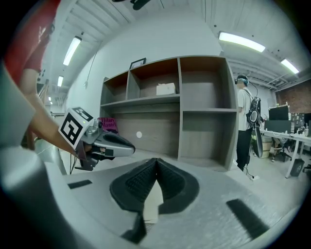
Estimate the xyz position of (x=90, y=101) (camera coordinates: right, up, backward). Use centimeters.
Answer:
(-100.4, 32.4, -87.7)

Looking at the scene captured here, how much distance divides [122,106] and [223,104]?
28.09 inches

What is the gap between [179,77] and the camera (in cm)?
30.0

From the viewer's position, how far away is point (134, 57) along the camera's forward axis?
557 millimetres

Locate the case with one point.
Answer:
(150, 203)

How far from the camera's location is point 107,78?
53.5 cm

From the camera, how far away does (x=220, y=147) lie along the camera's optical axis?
1.120 feet

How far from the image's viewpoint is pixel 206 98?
1.223 feet

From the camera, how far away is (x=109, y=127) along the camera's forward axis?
0.548 m

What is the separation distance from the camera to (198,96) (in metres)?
0.391

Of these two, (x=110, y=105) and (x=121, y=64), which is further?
(x=121, y=64)

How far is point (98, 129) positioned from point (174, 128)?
389 mm

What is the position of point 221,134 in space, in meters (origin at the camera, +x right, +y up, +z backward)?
(0.379, -0.067, -0.342)

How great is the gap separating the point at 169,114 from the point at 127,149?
349 mm

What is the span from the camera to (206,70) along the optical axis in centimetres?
34.5

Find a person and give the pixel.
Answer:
[245,121]

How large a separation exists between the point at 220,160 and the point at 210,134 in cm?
16.5

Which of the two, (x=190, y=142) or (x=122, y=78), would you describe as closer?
(x=190, y=142)

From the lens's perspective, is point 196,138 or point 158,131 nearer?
point 196,138
